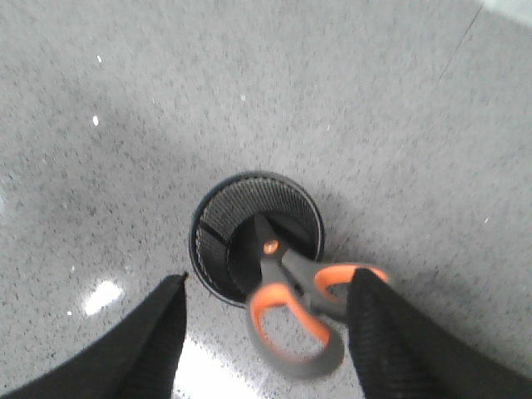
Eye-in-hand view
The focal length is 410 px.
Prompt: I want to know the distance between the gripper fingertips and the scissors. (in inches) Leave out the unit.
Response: 4.8

